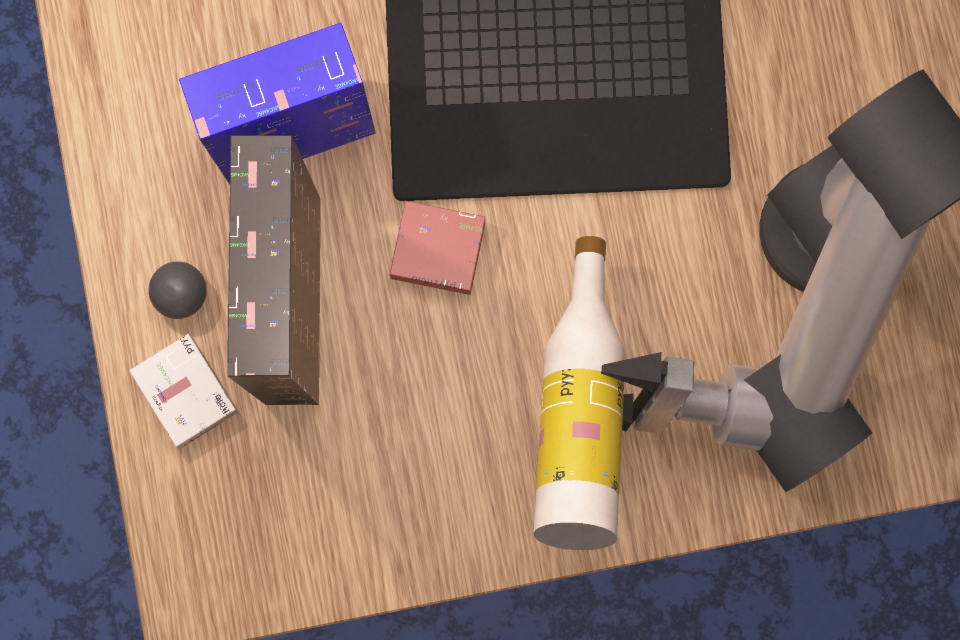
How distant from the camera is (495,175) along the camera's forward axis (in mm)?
1924

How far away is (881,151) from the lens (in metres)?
1.642

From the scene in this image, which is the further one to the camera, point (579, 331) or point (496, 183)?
point (496, 183)

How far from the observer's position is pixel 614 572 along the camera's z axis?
102.98 inches

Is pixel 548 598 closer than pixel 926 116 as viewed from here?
No

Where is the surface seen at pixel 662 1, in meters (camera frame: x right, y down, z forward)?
(0.184, -0.321, 1.946)

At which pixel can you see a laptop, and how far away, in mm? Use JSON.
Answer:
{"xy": [555, 97], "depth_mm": 1933}

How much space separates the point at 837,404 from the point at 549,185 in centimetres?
36.2

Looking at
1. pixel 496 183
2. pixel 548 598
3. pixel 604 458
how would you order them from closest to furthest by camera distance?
pixel 604 458
pixel 496 183
pixel 548 598

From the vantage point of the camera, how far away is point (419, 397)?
190.8 cm

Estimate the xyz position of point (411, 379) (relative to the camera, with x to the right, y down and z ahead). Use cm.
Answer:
(-6.8, 5.9, 191.0)

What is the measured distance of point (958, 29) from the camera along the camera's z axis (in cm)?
195.4

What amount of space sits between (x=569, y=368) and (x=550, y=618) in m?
0.901

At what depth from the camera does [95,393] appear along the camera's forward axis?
2.650m

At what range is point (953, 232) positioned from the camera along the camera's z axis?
75.86 inches

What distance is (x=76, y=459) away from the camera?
8.657ft

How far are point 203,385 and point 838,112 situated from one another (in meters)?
0.691

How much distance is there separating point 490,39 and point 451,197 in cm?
16.6
